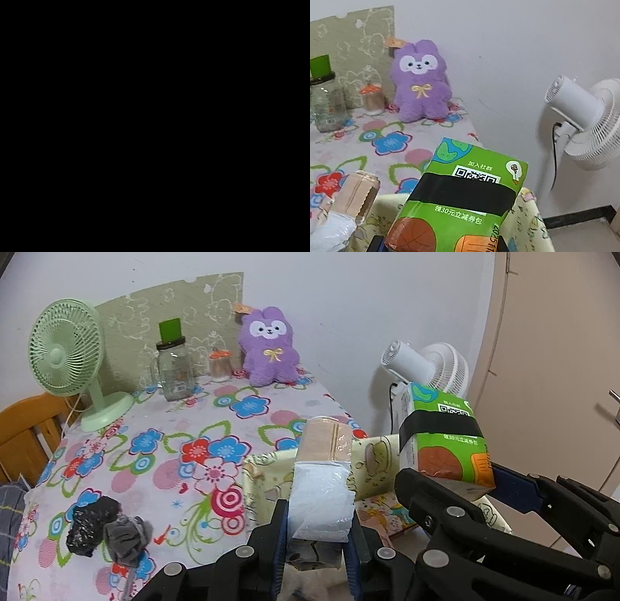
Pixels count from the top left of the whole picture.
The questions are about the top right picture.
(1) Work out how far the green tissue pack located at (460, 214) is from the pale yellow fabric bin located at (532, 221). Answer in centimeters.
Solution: Roughly 11.5 centimeters.
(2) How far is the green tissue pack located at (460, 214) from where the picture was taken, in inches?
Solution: Around 4.1 inches.
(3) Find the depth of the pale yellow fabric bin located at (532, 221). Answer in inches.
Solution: Maybe 7.6 inches.
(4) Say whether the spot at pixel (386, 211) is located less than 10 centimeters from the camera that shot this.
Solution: No.
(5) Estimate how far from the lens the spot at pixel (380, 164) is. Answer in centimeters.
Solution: Maybe 42.0 centimeters.
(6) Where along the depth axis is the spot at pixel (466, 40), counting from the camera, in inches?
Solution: It's about 26.3 inches away.
